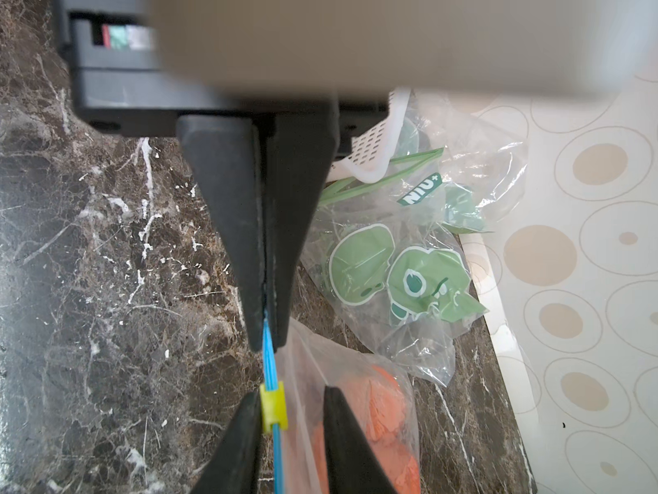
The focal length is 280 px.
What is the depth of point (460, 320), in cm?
39.1
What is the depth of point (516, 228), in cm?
52.7
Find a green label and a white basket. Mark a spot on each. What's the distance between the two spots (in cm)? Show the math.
Green label: at (431, 182), depth ≈ 36.8 cm
White basket: at (373, 157), depth ≈ 34.1 cm
Offset across the image ≈ 8.8 cm
Depth offset = 36.8 − 34.1 = 2.7 cm
Total distance = √(offset across the image² + depth offset²) = √(8.8² + 2.7²) = 9.2 cm
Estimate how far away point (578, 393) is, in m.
0.475
